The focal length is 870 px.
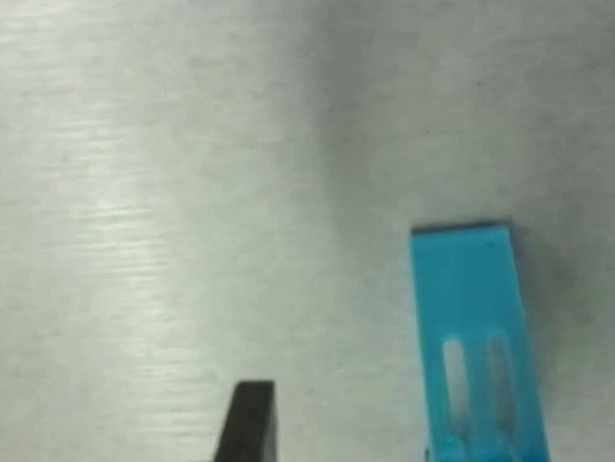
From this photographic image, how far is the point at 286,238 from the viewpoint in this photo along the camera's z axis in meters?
0.190

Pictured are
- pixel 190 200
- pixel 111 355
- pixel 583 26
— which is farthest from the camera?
pixel 111 355

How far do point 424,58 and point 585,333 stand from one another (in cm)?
8.0

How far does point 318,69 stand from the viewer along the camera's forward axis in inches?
6.64

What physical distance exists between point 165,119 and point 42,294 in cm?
5.4

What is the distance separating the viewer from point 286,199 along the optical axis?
0.605 ft

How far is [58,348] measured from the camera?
8.19 inches

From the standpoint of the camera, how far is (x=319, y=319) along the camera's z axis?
0.202 meters

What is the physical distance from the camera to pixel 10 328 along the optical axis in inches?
8.08

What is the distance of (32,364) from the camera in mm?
211

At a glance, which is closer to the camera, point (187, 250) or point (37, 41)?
point (37, 41)

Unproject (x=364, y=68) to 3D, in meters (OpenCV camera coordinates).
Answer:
(0.011, -0.031, 0.168)

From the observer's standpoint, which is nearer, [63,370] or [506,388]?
[506,388]

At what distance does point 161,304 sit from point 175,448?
0.158ft

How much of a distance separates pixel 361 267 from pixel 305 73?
47 millimetres

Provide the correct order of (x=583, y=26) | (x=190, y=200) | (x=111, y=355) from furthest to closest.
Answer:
(x=111, y=355)
(x=190, y=200)
(x=583, y=26)

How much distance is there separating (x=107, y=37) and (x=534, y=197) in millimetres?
91

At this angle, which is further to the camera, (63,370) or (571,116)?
(63,370)

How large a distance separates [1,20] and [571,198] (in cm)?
11.7

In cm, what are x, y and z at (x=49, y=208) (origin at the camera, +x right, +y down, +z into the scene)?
(-5.4, -0.4, 18.7)

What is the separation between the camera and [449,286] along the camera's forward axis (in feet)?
0.592

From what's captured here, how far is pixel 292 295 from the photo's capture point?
0.198 metres

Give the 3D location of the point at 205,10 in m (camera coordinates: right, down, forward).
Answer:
(-0.018, -0.040, 0.163)
